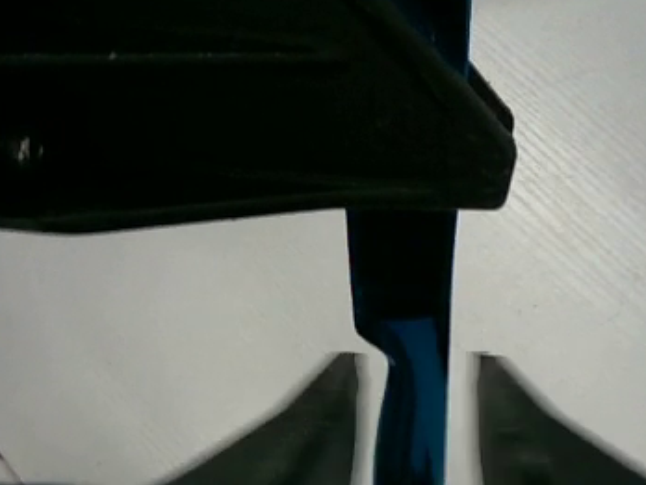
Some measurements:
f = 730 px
Query: How far apart, point to point, are point 426,43 and point 225,391?
(A) 12.7 in
(B) 5.9 in
(C) 2.7 in
Result: A
Query: Work out how far point 613,26 is from point 439,300.
(A) 12.2 in
(B) 22.6 in
Result: A
Query: In three-dimensional space, how far apart are point 227,285 and point 503,45?
(A) 8.0 in
(B) 77.7 in
(C) 17.1 in
(D) 36.4 in
Result: A
Query: Depth check: which is nearer the camera, point 426,43 or point 613,26?
(A) point 426,43
(B) point 613,26
Result: A
Query: Checking: how far is point 227,285 from my camera right now?
(A) 30.9 in
(B) 16.4 in
Result: B
Query: Tell me the depth offset from point 439,300 to point 225,391.
(A) 10.3 in
(B) 27.9 in
(C) 17.0 in
Result: A
Query: please estimate depth for point 266,370
(A) 3.8 in
(B) 31.5 in
(C) 15.6 in
(D) 7.7 in
Result: C
Query: depth from camera for point 503,45
(A) 15.8 in
(B) 23.6 in
(C) 35.4 in
(D) 10.6 in
Result: A
